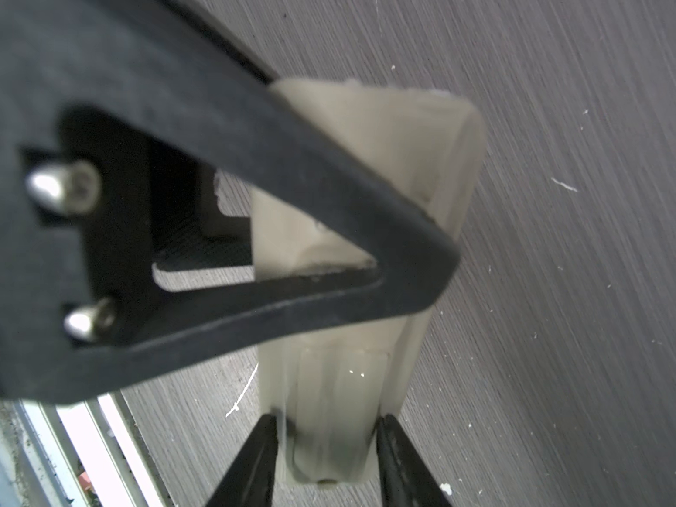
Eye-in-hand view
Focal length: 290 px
### robot gripper, reach the remote control at (381, 146): which vertical image direction?
up

### Would moving right or moving left take the gripper away from the remote control at (381, 146)?
left

### Toward the remote control at (381, 146), does the beige plastic case at (326, 453) need to move up or down in the image?
up

### Judging by depth from the camera, is the remote control at (381, 146) farther or closer than the beige plastic case at (326, 453)?
closer

